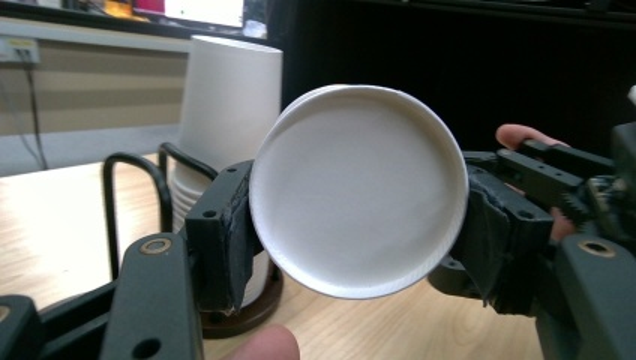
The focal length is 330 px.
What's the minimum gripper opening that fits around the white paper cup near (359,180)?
6.0 centimetres

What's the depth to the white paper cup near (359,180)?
9.3 centimetres

